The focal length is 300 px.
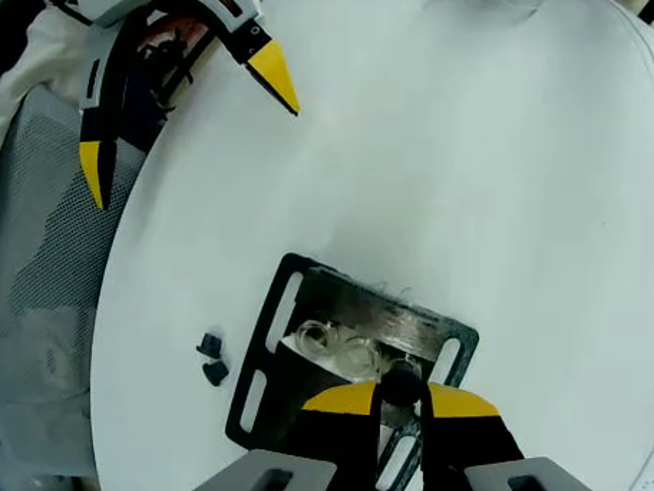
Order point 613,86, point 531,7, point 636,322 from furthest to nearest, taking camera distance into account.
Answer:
point 531,7 > point 613,86 > point 636,322

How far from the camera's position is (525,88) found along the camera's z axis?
188 millimetres

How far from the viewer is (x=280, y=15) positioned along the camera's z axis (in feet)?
0.823

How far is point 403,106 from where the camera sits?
0.206 meters

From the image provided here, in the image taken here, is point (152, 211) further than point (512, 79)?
Yes

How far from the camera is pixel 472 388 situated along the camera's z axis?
0.552 feet

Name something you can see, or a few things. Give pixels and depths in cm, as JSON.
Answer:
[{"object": "dark rubber stopper", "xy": [402, 384], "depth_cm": 11.5}]

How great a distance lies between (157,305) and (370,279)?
0.180 meters

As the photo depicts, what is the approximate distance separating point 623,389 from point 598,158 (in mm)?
200

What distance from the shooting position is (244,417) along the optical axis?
19.6 centimetres

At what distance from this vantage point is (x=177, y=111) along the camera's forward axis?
254mm

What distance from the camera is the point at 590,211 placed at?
6.47 inches

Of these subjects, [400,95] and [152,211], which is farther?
[152,211]

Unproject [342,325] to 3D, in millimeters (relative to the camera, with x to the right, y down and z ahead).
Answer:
(7, 40, 148)

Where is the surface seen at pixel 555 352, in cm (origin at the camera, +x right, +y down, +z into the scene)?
(15.4, 7.8, 15.8)

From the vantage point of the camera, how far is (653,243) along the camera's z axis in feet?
0.473

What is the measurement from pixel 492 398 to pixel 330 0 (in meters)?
0.385

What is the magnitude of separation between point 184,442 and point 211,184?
222mm
